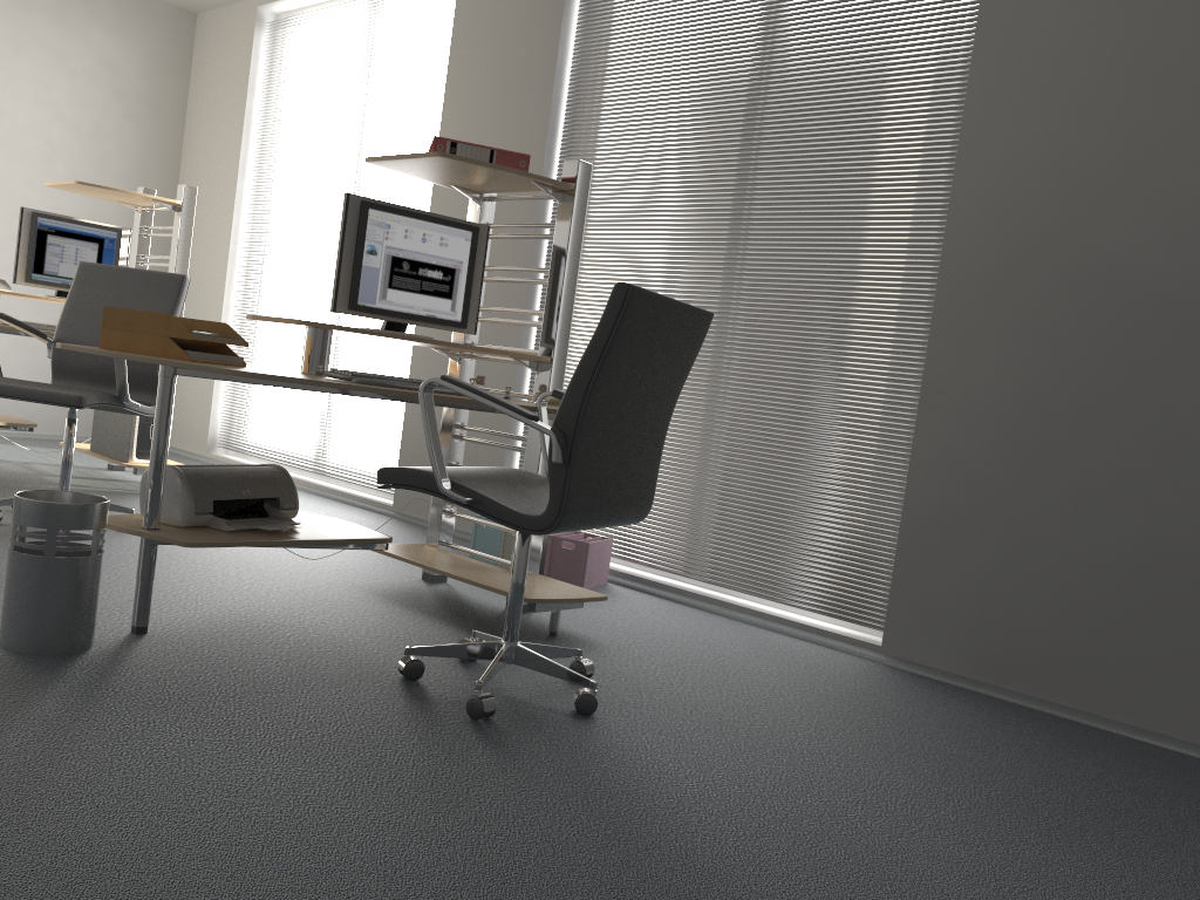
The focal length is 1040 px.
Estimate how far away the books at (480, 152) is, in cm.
353.4
